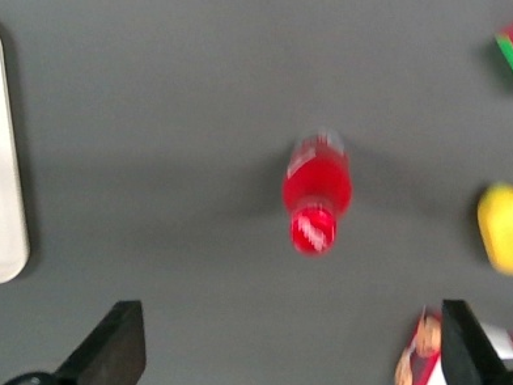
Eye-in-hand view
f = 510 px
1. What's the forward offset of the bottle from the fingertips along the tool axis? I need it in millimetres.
203
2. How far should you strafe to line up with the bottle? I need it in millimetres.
8 right
